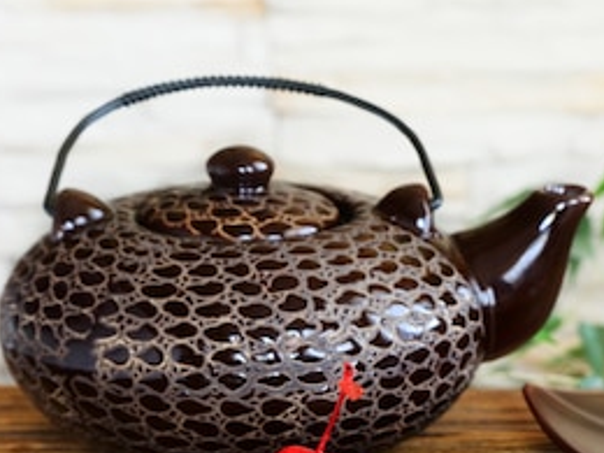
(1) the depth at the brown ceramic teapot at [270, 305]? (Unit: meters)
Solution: Somewhere near 0.828 m.
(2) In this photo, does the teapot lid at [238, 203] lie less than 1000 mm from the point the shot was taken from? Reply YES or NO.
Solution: YES
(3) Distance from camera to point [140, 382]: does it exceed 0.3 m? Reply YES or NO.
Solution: YES
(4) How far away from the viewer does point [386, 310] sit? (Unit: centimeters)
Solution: That's 84.3 cm.
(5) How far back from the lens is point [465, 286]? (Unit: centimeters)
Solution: 87.7 cm, roughly.
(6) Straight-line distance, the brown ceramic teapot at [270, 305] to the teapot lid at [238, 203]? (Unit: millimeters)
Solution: Close to 53 mm.
